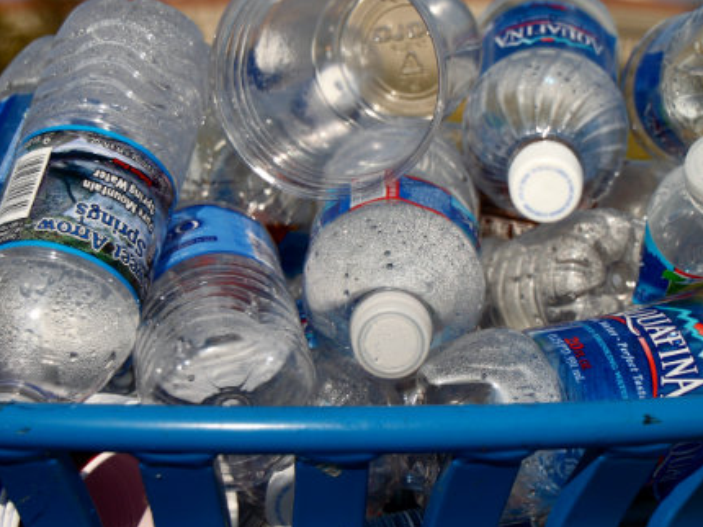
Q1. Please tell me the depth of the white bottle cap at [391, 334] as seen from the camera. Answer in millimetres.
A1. about 560 millimetres

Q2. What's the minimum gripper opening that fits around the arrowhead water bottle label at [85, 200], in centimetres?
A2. about 6.3 centimetres

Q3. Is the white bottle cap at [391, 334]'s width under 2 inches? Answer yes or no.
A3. yes

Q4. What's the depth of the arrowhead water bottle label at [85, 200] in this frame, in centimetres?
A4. about 57.0 centimetres

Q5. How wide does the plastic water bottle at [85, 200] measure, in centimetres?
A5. about 6.4 centimetres

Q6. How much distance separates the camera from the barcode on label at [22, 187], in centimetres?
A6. about 57.7 centimetres

